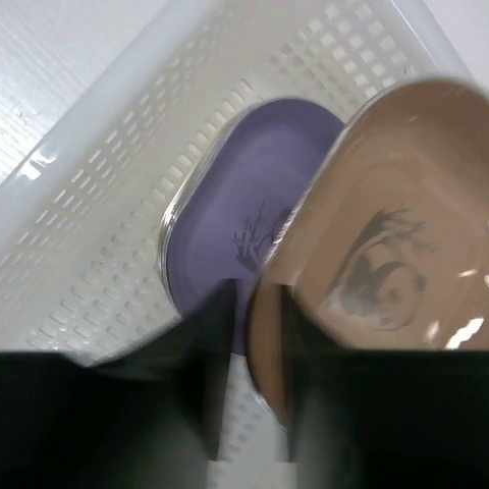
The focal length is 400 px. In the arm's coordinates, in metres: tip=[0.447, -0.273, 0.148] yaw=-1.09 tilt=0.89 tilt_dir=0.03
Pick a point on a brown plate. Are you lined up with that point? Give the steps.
Brown plate: pixel (432, 238)
Where the gripper would land if it went straight down: (196, 266)
Error right in the picture ≈ 0.105 m
Error up in the picture ≈ 0.015 m
Picture right, in the arm's axes = (cos(yaw), sin(yaw)) = (cos(-1.09), sin(-1.09)) = (0.462, -0.887)
Picture up, in the arm's axes = (-sin(yaw), cos(yaw)) = (0.887, 0.462)
Move = error right × picture right + error up × picture up = 0.105 × (0.462, -0.887) + 0.015 × (0.887, 0.462) = (0.062, -0.086) m
Target = tip + move = (0.447, -0.273) + (0.062, -0.086) = (0.509, -0.359) m
Length of the move = √(0.062² + (-0.086)²) = 0.106 m
Lined up (within 0.02 m)? 0.106 ≥ 0.02, so no
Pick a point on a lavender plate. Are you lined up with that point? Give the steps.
Lavender plate: pixel (224, 219)
Where the gripper would land if it went straight down: (196, 266)
Error right in the picture ≈ 0.021 m
Error up in the picture ≈ 0.024 m
Picture right, in the arm's axes = (cos(yaw), sin(yaw)) = (cos(-1.09), sin(-1.09)) = (0.462, -0.887)
Picture up, in the arm's axes = (-sin(yaw), cos(yaw)) = (0.887, 0.462)
Move = error right × picture right + error up × picture up = 0.021 × (0.462, -0.887) + 0.024 × (0.887, 0.462) = (0.031, -0.008) m
Target = tip + move = (0.447, -0.273) + (0.031, -0.008) = (0.478, -0.281) m
Length of the move = √(0.031² + (-0.008)²) = 0.032 m
Lined up (within 0.02 m)? 0.032 ≥ 0.02, so no
